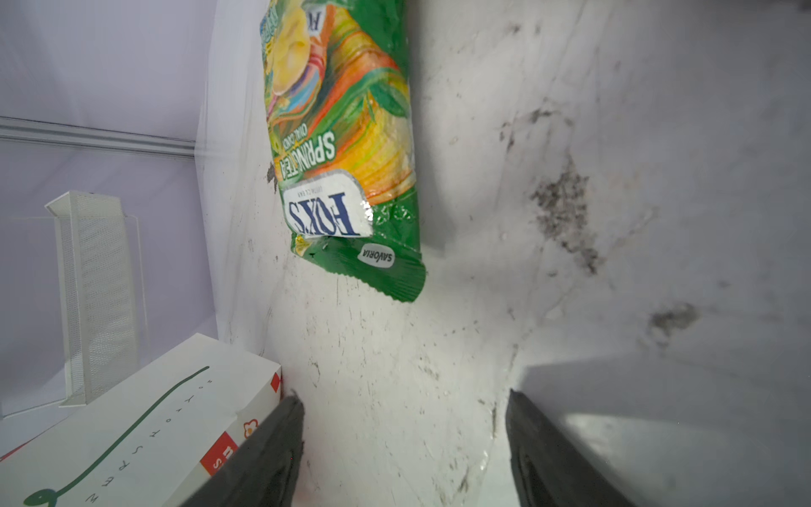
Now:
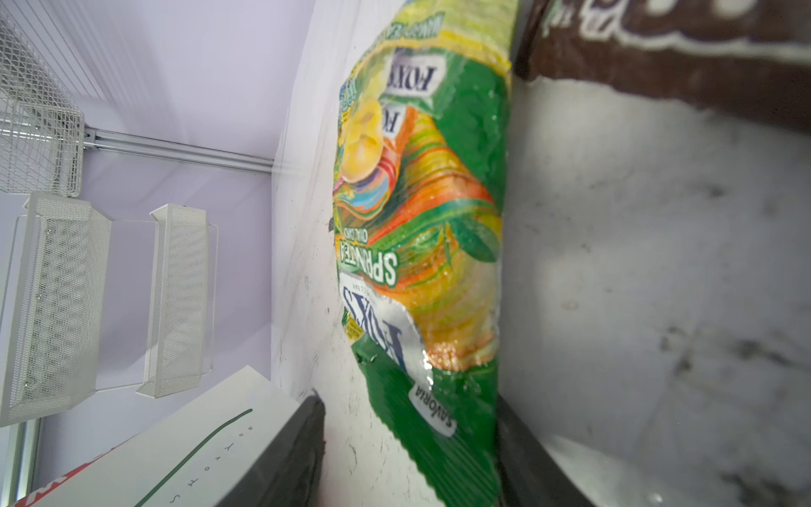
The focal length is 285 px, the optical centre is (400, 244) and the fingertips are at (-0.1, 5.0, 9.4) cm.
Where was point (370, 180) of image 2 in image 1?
[302, 78]
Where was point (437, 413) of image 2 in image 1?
[380, 258]
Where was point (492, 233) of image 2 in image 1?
[401, 94]
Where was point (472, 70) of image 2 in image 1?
out of view
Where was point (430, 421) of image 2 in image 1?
[376, 264]
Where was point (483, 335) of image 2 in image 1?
[403, 171]
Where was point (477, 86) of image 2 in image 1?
out of view
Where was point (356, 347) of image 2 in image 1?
[308, 251]
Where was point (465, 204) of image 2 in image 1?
[379, 72]
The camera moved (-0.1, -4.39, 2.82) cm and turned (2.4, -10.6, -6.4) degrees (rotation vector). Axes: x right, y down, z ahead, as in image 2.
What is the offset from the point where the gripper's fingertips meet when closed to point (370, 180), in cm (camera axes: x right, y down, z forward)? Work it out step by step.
In image 1: (302, 78)
Lens distortion: small, but non-square pixels can throw off triangulation
Depth ~ 10.7 cm
Right of the camera = (x - centre x) * depth / focal length = (370 - 400) * 10.7 / 285 = -1.1 cm
Down from the camera = (y - centre y) * depth / focal length = (180 - 244) * 10.7 / 285 = -2.4 cm
From the fingertips = (right, down, depth) - fingertips = (-1.1, -2.4, 10.7) - (-0.1, 5.0, 9.4) = (-1.0, -7.4, 1.3) cm
Between the fingers? no
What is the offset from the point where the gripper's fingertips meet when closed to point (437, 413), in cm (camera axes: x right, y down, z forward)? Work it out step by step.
In image 1: (380, 258)
Lens distortion: small
With the camera's turn undone = (380, 258) rotated by (-2.4, 10.6, 6.4) degrees = (431, 271)
Disparity in y = 271 - 413 = -142 px
Pixels from centre = 271 - 244 = 27 px
Depth = (focal length * move down - pixels from centre * move ahead) / disparity = (285 * (-4.39) - 27 * 2.82) / (-142) = (-1251.15 - 76.14) / (-142) = -1327.29 / (-142) = 9.3 cm
Right of the camera ~ 1.2 cm
Down from the camera ~ 5.2 cm
From the fingertips = (right, down, depth) - fingertips = (1.2, 5.2, 9.3) - (-0.1, 5.0, 9.4) = (1.3, 0.2, -0.1) cm
Between the fingers? yes
